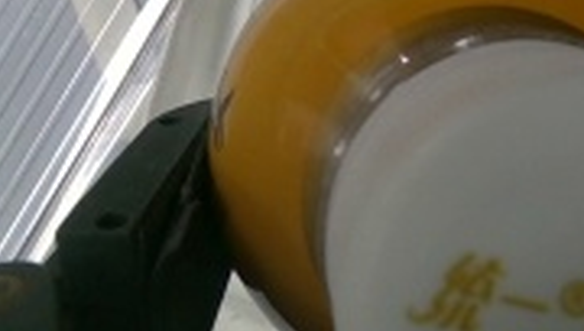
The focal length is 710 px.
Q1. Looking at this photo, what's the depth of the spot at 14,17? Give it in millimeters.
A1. 295 mm.

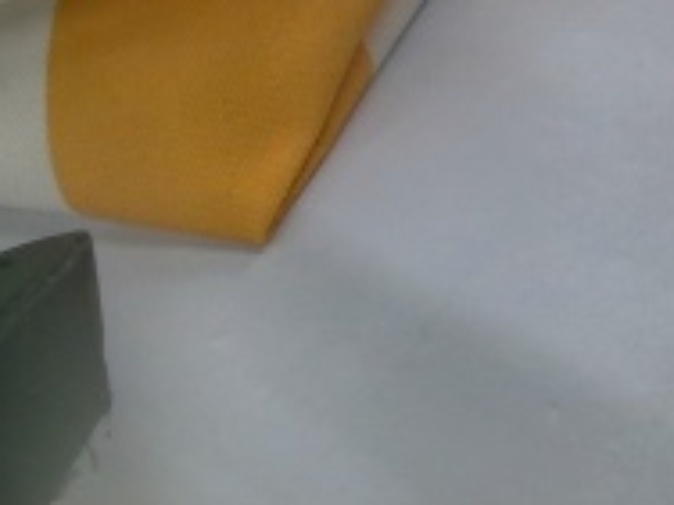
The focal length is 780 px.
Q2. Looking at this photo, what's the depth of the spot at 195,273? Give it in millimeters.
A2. 145 mm.

